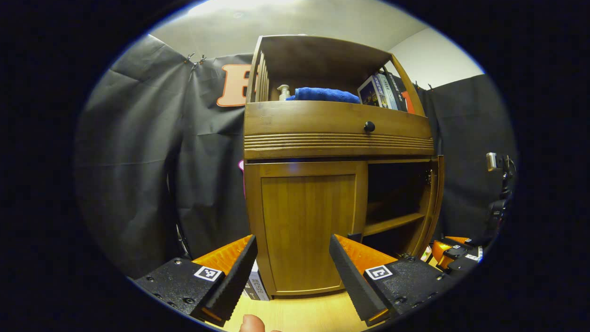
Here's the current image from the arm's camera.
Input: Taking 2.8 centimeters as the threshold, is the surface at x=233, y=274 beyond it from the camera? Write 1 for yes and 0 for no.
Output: 1
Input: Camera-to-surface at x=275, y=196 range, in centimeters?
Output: 29.4 centimeters.
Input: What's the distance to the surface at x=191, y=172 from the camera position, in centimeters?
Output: 52.5 centimeters.
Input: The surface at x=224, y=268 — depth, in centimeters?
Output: 7.2 centimeters.
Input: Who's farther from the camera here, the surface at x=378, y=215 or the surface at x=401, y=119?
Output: The surface at x=378, y=215.
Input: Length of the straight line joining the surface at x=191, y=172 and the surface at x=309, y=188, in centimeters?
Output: 51.5 centimeters.
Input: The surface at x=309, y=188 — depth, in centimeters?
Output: 29.9 centimeters.
